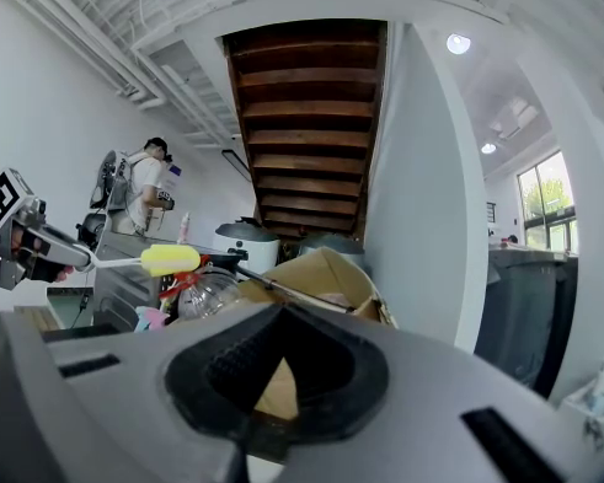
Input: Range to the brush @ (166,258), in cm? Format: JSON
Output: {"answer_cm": 24.1}
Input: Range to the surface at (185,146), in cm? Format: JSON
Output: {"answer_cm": 216.2}
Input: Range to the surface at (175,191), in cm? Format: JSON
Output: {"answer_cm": 220.5}
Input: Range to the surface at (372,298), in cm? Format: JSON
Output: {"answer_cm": 29.8}
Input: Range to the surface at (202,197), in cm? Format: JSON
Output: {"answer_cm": 278.0}
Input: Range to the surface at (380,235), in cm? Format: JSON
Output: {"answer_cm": 152.1}
